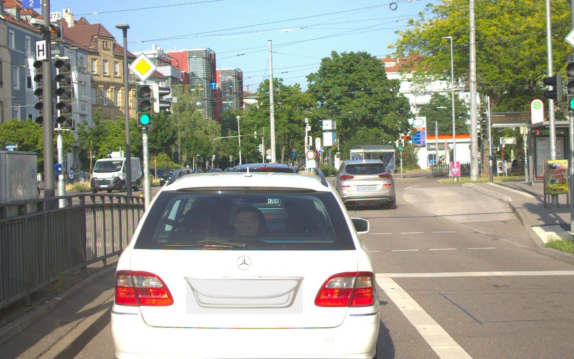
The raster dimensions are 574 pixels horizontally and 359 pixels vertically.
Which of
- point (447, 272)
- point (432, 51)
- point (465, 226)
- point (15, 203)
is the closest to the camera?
point (15, 203)

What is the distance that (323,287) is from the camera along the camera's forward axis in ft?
19.6

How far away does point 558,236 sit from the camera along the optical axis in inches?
781

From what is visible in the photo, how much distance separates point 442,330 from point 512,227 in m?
14.0

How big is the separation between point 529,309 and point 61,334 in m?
4.97

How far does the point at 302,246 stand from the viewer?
687 cm

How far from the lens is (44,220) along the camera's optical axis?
32.7 ft

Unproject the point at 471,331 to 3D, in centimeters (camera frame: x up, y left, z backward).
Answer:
(-143, -172, -948)

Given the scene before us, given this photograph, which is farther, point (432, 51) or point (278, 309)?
point (432, 51)

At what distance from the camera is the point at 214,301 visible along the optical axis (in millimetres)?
6180

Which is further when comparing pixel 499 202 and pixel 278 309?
pixel 499 202

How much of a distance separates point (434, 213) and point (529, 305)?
1854cm

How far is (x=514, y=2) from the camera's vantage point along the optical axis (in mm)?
65223

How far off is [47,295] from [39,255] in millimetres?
842

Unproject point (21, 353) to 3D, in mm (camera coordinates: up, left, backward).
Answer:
(-1325, 1976, -7683)

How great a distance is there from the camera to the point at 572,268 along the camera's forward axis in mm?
14757

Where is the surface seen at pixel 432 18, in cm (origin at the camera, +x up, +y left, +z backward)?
(1033, -973, -6757)

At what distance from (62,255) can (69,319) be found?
1498 millimetres

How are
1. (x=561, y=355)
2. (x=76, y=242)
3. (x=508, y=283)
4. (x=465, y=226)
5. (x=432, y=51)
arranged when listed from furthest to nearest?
(x=432, y=51) → (x=465, y=226) → (x=508, y=283) → (x=76, y=242) → (x=561, y=355)

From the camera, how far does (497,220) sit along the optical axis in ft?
83.0

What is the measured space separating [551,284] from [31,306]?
6773 millimetres

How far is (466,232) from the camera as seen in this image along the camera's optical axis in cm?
2198

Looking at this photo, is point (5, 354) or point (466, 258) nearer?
point (5, 354)
